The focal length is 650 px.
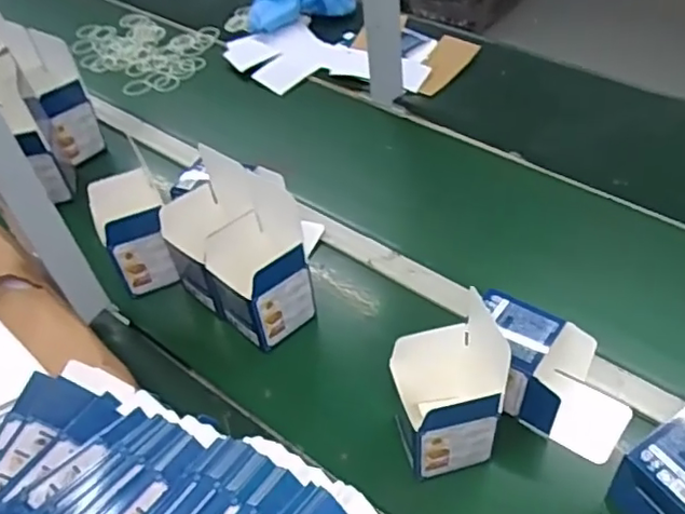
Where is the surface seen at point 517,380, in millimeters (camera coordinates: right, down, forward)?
(173, 123, 622)

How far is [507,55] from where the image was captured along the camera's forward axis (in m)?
1.09

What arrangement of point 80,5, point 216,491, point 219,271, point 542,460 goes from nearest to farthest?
point 216,491 < point 542,460 < point 219,271 < point 80,5

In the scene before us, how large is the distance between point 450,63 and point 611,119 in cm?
29.5

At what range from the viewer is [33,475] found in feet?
1.68

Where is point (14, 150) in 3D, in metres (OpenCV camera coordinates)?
(-0.309, -0.099, 0.647)

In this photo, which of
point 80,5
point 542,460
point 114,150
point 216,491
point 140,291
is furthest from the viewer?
point 80,5

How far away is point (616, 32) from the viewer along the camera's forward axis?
2.36 meters

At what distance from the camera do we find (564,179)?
89.5 centimetres

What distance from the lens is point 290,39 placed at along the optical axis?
1.18m

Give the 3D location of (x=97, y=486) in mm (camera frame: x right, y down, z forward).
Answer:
(-193, 182, 514)

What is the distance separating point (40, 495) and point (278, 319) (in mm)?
301

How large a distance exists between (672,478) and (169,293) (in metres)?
0.61

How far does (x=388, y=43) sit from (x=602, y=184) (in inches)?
14.75

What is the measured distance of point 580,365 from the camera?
648mm

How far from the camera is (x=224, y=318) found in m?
0.78

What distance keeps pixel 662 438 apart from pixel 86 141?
88.7 centimetres

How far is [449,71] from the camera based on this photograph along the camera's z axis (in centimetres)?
108.2

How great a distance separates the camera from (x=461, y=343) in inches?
23.94

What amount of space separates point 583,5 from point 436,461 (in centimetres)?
218.1

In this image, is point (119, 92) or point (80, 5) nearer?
point (119, 92)

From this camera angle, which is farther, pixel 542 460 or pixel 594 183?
pixel 594 183

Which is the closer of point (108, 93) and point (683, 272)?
point (683, 272)
